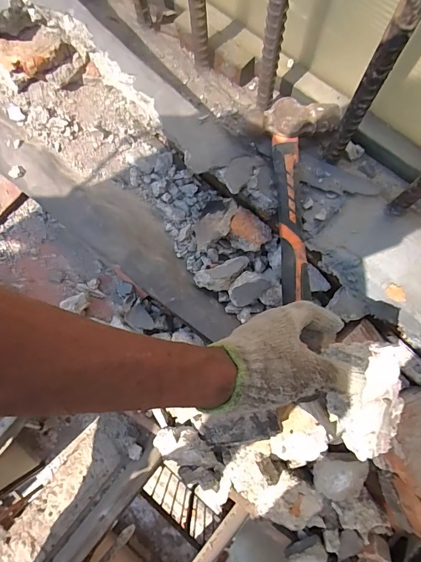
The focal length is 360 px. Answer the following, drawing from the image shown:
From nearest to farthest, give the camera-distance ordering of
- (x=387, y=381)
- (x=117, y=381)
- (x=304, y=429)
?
(x=117, y=381), (x=387, y=381), (x=304, y=429)

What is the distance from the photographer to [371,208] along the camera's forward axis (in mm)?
466

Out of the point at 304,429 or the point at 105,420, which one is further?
the point at 105,420

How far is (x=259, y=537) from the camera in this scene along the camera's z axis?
0.65 metres

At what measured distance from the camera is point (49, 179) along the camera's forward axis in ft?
1.53

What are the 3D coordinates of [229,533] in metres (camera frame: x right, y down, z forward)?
(0.035, 0.452, 0.652)

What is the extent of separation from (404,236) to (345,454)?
1.107 feet

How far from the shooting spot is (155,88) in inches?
17.03

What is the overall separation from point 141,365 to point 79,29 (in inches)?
15.85

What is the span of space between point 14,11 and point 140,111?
16.8 centimetres

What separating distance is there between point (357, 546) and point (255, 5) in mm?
863

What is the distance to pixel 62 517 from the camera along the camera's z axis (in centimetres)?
70.2

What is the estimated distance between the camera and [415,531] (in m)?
0.56

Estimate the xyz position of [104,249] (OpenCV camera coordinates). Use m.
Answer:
(-0.140, -0.041, 0.481)

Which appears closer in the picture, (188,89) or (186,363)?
(186,363)

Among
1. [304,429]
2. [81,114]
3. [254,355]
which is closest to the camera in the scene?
[254,355]

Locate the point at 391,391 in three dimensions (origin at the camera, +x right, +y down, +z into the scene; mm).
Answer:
(182, 112, 367)

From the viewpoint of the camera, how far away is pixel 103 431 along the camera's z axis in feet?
2.41

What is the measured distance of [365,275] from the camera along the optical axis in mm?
469

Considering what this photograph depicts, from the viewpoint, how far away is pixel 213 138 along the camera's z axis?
0.45 meters

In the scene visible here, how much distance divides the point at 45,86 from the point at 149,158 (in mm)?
156

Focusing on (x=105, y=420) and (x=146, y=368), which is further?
(x=105, y=420)
